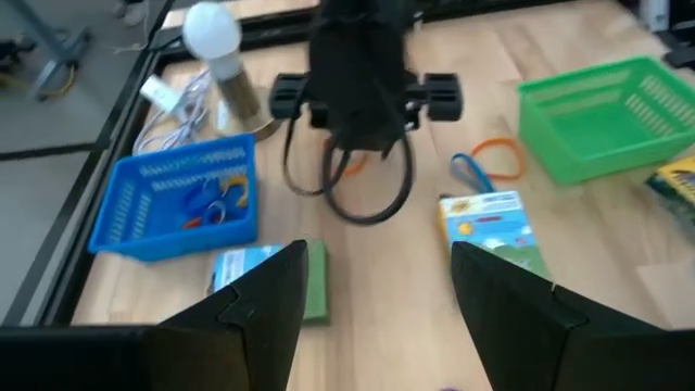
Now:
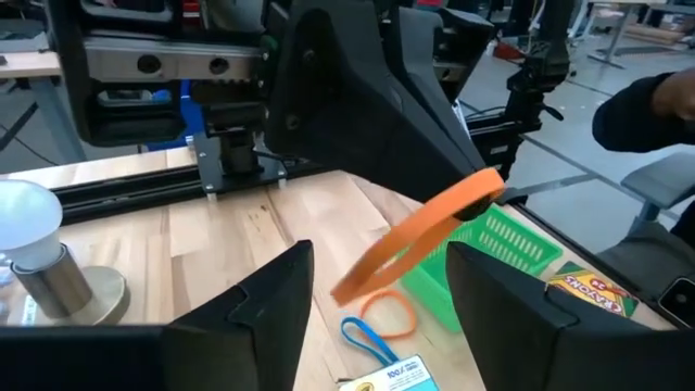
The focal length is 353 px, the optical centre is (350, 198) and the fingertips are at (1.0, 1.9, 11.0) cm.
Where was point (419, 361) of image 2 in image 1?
[515, 195]
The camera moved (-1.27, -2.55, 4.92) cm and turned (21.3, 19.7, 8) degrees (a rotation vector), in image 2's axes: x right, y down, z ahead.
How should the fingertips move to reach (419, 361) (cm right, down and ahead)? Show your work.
Match in image 1: (515, 195)
Lens distortion: small
Corrected for the turn = (515, 195) rotated by (-21.3, -19.7, -8) degrees = (394, 312)
Disparity in y = 312 - 361 = -49 px
Pixels from centre = 312 - 198 = 114 px
Depth = (focal length * move down - pixels from centre * move ahead) / disparity = (353 * (-2.55) - 114 * 4.92) / (-49) = (-900.15 - 560.88) / (-49) = -1461.03 / (-49) = 29.8 cm
Right of the camera = (x - centre x) * depth / focal length = (419 - 350) * 29.8 / 353 = 5.8 cm
Down from the camera = (y - centre y) * depth / focal length = (361 - 198) * 29.8 / 353 = 13.8 cm
Offset = (right, down, depth) - fingertips = (5.8, 13.8, 29.8) - (1.0, 1.9, 11.0) = (4.8, 11.9, 18.8) cm
Between the fingers? no
